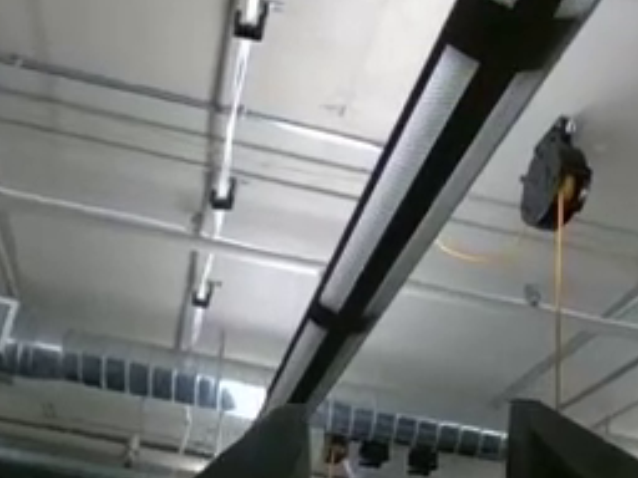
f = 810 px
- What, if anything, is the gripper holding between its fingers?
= Nothing
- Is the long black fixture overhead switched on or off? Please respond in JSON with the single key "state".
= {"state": "off"}
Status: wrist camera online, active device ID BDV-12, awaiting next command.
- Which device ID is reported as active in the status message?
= BDV-12
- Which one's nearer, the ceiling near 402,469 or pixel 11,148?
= pixel 11,148
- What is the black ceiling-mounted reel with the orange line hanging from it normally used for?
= Storing and dispensing a cord or hose
